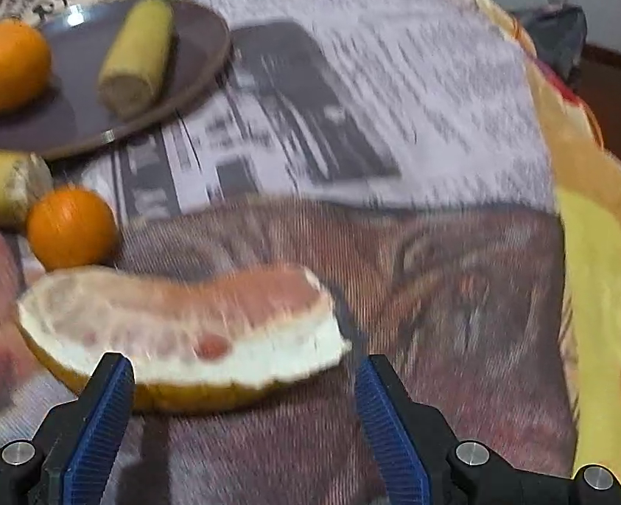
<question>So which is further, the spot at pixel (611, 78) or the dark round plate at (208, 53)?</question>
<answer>The spot at pixel (611, 78).</answer>
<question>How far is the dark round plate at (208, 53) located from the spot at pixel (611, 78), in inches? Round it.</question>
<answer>76 in.</answer>
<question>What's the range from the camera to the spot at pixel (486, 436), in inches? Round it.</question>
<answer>6 in.</answer>
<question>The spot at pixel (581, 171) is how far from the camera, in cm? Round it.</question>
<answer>26 cm.</answer>
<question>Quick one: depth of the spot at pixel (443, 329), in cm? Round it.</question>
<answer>18 cm.</answer>
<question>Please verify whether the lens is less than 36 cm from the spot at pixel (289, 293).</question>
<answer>Yep.</answer>
